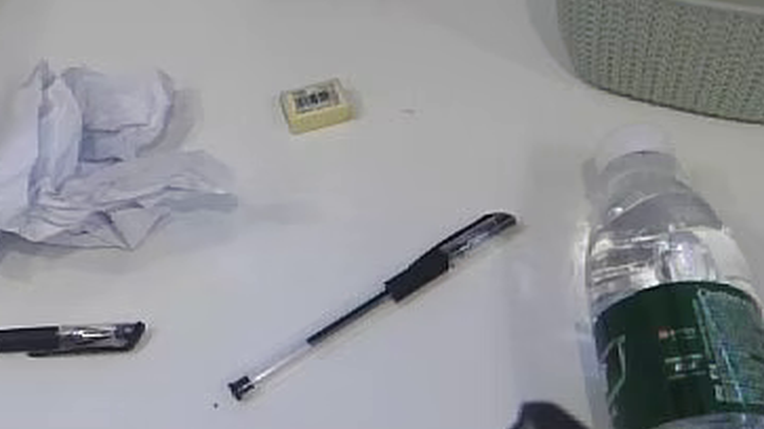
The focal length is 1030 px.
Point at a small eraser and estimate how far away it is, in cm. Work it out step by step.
Position in the image: (314, 106)
Endpoints: (285, 115), (348, 97)
Span in pixels = √((348 − 285)² + (115 − 97)²) = 66 px
Real span ≈ 3.3 cm
Distance from the camera = focal length × real span / span in pixels = 1030 × 3.3 / 66 = 51.5 cm
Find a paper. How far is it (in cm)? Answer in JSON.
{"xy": [81, 175], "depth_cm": 46.4}
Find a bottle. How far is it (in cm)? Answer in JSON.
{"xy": [697, 404], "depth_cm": 34.6}
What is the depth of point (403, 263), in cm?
46.8
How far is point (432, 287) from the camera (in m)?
0.458
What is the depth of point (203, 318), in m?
0.463
